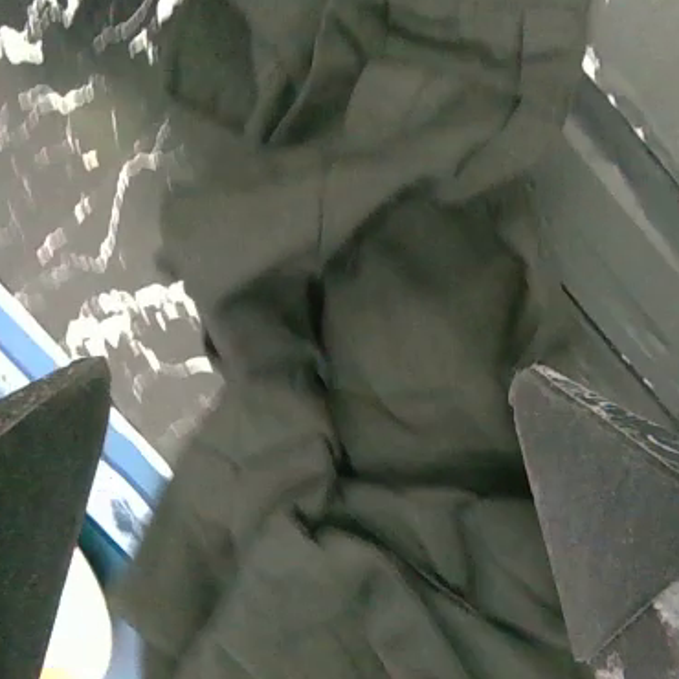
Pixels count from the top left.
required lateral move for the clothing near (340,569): right
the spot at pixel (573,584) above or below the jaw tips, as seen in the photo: below
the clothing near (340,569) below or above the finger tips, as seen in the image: below
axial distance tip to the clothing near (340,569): 3.6 centimeters
